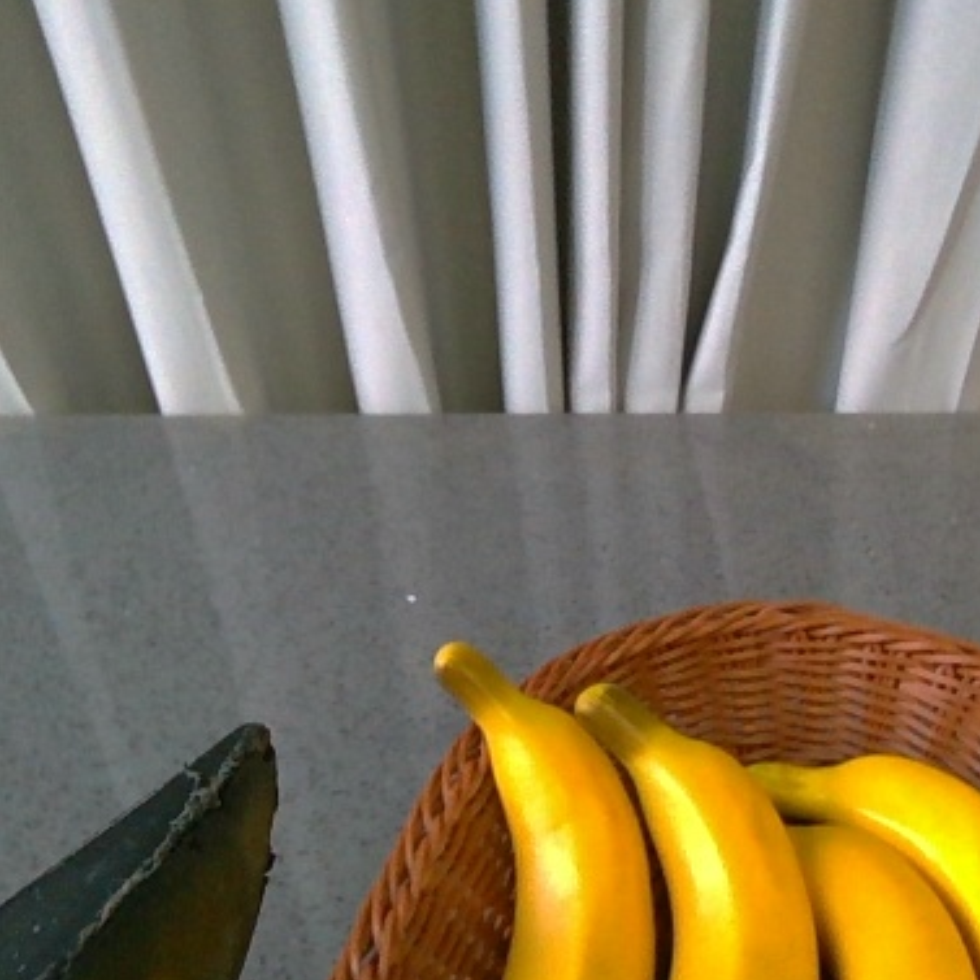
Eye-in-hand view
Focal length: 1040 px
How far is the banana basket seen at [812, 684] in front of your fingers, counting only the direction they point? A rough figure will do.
The banana basket seen at [812, 684] is 23 cm ahead.
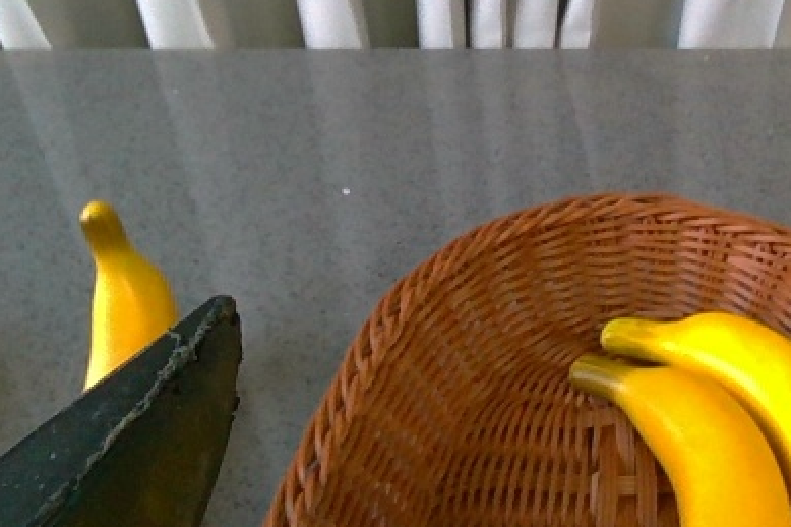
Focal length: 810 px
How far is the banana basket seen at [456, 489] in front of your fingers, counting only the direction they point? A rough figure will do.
The banana basket seen at [456, 489] is 14 cm ahead.
